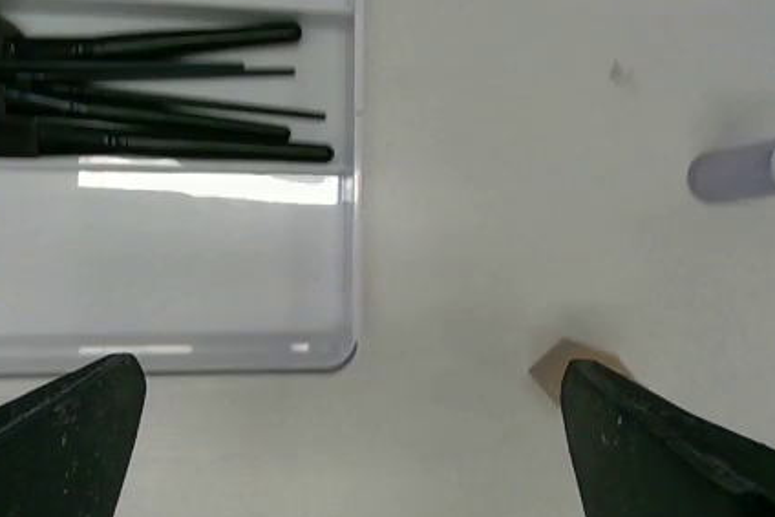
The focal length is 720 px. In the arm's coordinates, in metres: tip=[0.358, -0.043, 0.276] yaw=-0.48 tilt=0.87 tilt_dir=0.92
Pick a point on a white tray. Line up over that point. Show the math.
White tray: at (74, 260)
Where the gripper would land: (278, 305)
Error right in the image: about -0.109 m
Error up in the image: about 0.025 m
Image right, in the arm's axes = (cos(yaw), sin(yaw)) = (cos(-0.48), sin(-0.48)) = (0.887, -0.462)
Image up, in the arm's axes = (-sin(yaw), cos(yaw)) = (0.462, 0.887)
Move = error right * image right + error up * image up = -0.109 * (0.887, -0.462) + 0.025 * (0.462, 0.887) = (-0.085, 0.073) m
Goal = tip + move = (0.358, -0.043) + (-0.085, 0.073) = (0.273, 0.030) m
Distance to move = sqrt((-0.085)^2 + 0.073^2) = 0.112 m
Lined up already (within 0.02 m)? 0.112 >= 0.02, so no
